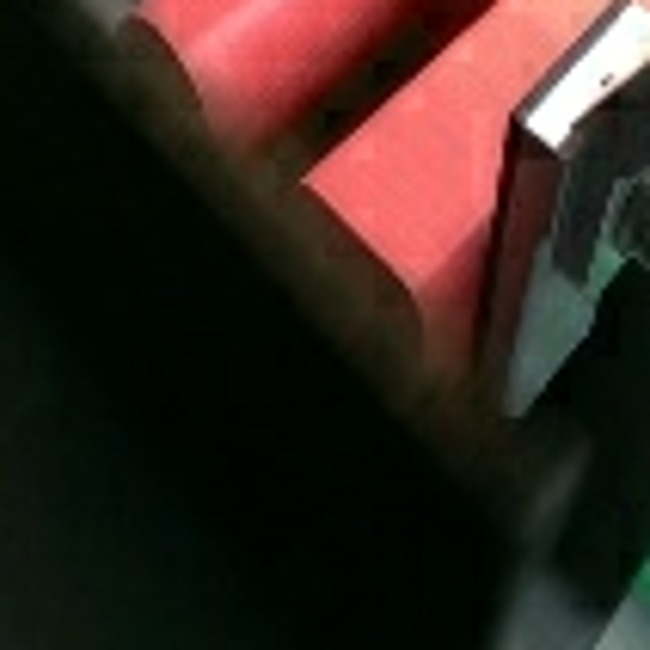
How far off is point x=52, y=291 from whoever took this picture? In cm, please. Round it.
13 cm or so.
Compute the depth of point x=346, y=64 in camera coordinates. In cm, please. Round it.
Looks like 16 cm.
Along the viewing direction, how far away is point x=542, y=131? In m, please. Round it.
Close to 0.10 m.
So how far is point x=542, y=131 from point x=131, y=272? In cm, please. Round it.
approx 5 cm
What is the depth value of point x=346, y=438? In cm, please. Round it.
9 cm or so.
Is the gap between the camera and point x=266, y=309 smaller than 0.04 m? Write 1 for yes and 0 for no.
0
